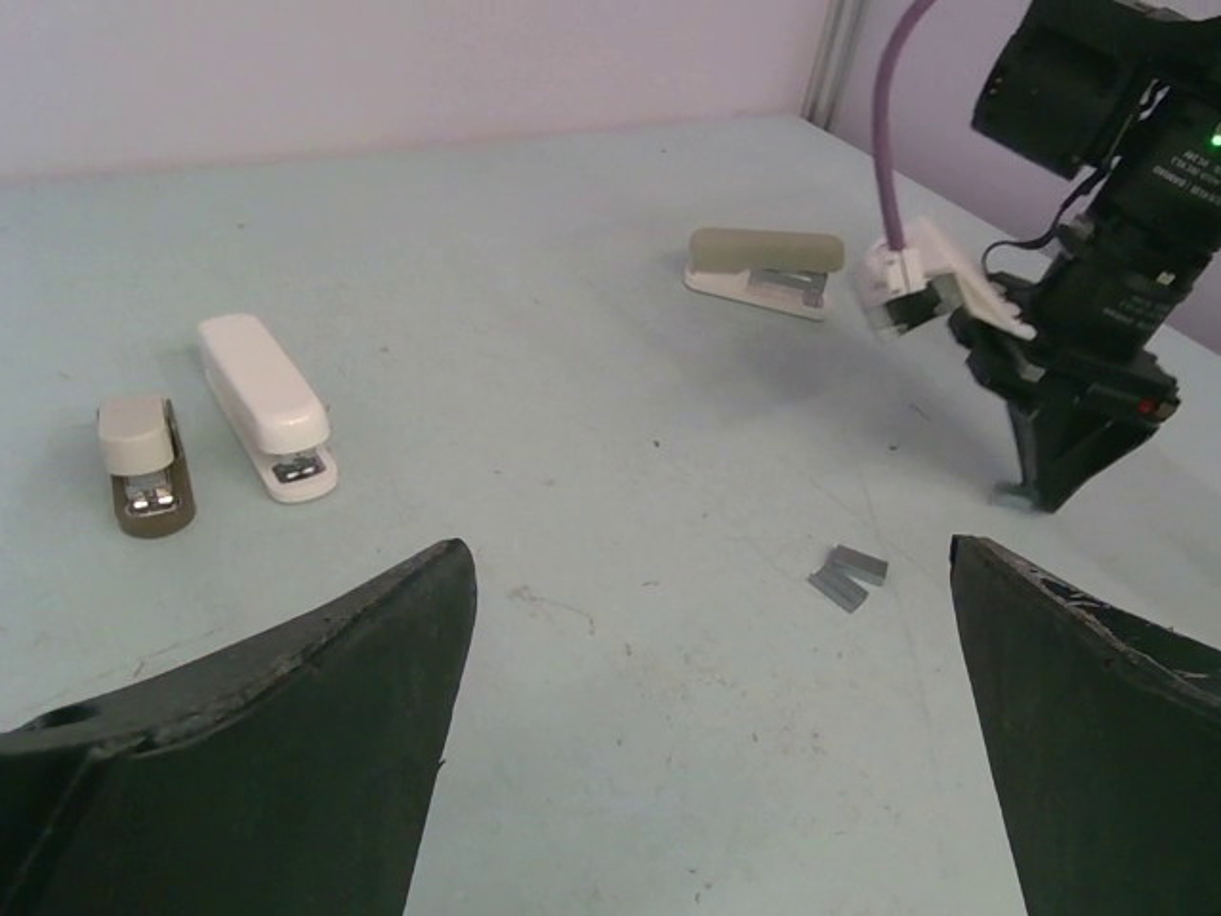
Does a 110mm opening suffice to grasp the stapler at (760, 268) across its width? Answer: Yes.
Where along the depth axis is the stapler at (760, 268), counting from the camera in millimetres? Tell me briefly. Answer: The camera is 567mm from the stapler at (760, 268).
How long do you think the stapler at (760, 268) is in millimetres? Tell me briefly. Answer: My estimate is 97mm.
